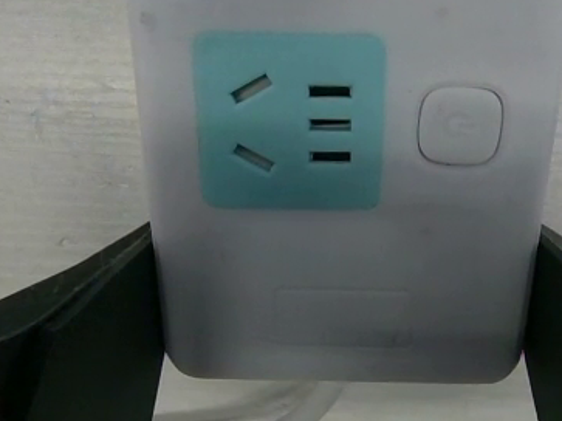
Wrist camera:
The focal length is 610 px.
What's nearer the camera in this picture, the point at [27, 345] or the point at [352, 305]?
The point at [27, 345] sits closer.
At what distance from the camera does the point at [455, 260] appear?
Approximately 4.6 inches.
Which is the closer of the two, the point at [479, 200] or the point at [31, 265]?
That would be the point at [479, 200].
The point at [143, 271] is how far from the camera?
The point at [143, 271] sits about 4.9 inches away.
